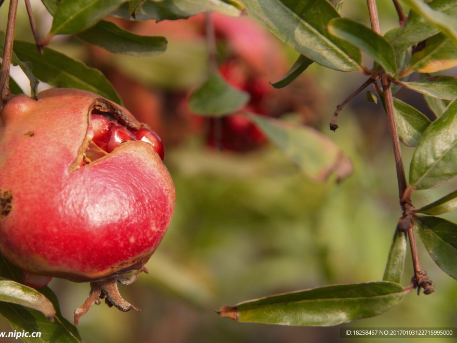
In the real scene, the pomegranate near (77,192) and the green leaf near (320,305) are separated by 4.4 in, point to point.
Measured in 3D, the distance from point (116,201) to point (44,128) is 1.6 in.
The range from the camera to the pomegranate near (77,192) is 10.4 in.
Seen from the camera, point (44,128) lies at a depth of 10.9 in.
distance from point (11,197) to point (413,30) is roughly 6.7 in
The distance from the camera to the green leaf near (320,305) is 11.9 in.
